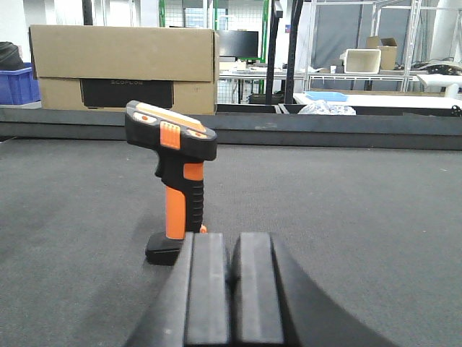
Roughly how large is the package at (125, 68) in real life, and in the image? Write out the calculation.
Actual size ≈ 50.0 cm
Edges: (34, 67), (218, 71)
Size in pixels = √((218 − 34)² + (71 − 67)²) = 184 px
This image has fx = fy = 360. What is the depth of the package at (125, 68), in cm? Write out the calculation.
Depth = focal length × actual size ÷ size in pixels = 360 × 50.0 ÷ 184 = 97.8 cm
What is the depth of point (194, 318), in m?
0.078
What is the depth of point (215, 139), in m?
0.399
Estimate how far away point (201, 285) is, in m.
0.088
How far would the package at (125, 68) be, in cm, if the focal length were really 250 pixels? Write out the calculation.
Depth = focal length × actual size ÷ size in pixels = 250 × 50.0 ÷ 184 = 67.9 cm
